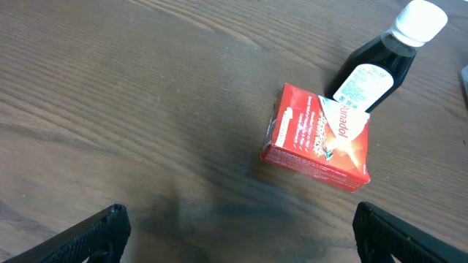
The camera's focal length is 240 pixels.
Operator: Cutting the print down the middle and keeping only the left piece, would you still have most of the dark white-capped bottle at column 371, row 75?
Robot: no
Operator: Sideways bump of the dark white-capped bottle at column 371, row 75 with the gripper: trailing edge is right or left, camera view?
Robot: left
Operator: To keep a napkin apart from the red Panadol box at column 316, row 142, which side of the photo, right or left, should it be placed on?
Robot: left
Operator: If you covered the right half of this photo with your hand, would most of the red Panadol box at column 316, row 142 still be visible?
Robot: no
